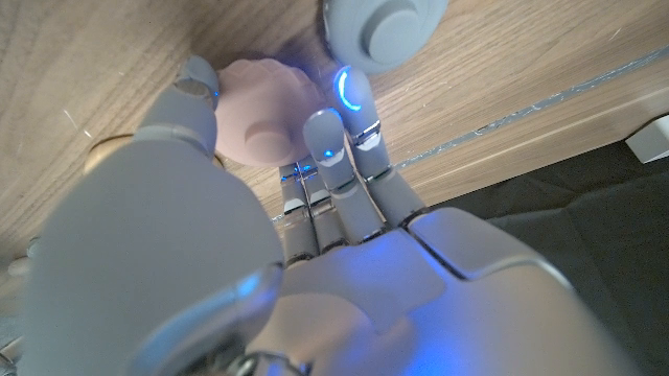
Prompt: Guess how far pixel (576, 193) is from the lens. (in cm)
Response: 41.1 centimeters

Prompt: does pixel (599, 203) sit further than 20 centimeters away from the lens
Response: yes

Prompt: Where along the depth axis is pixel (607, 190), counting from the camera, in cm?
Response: 39.4 centimeters

